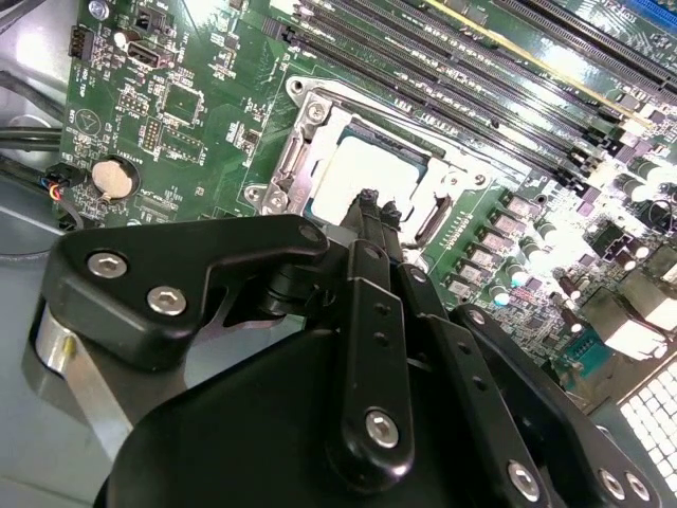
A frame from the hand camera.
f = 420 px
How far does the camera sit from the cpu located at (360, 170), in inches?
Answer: 7.5 inches.
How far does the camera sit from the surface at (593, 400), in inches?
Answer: 8.8 inches.
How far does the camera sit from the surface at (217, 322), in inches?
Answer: 3.8 inches.
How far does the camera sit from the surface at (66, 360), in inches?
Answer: 2.9 inches.
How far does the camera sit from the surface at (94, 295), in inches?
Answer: 2.6 inches.
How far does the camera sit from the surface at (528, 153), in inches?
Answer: 7.4 inches.
